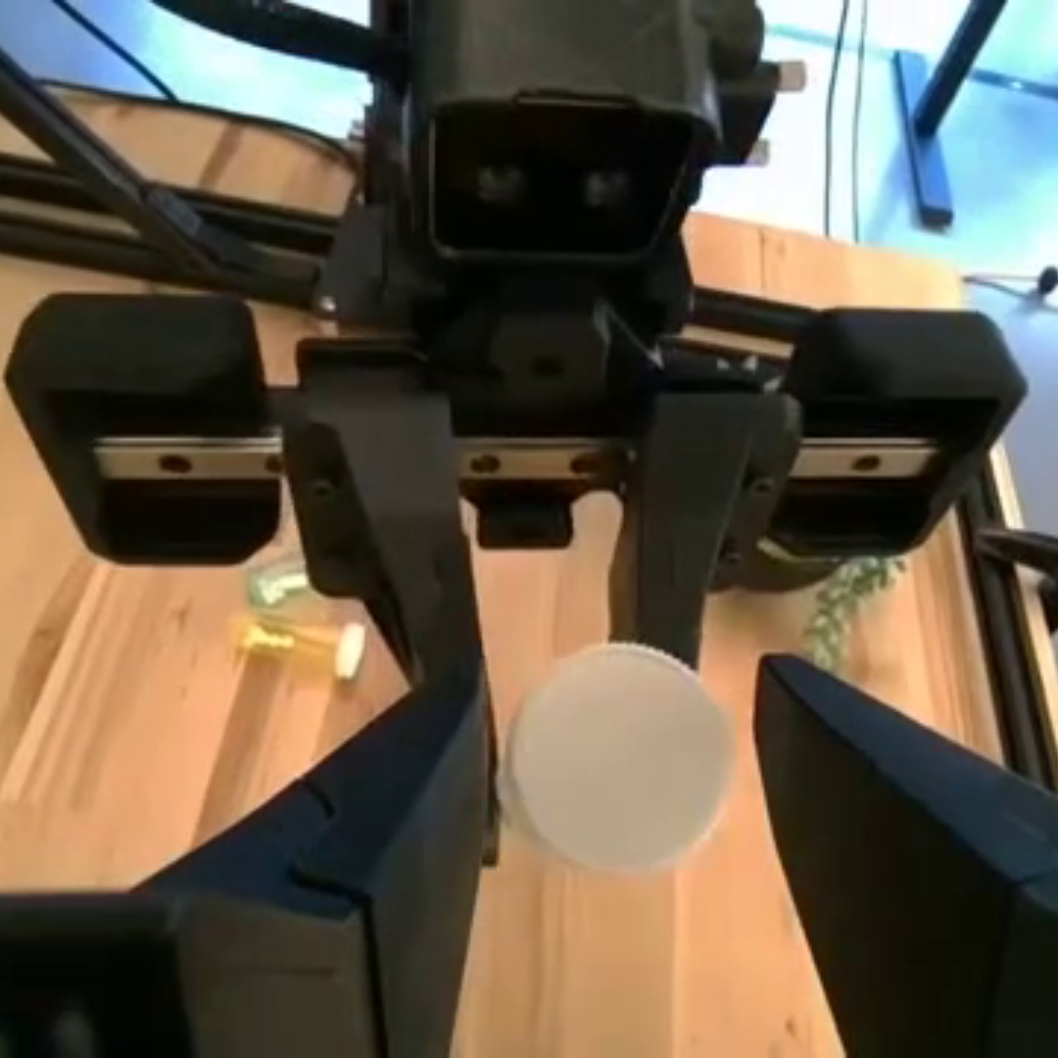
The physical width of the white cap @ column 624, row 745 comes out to 26 mm.
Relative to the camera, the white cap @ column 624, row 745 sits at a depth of 110 mm.
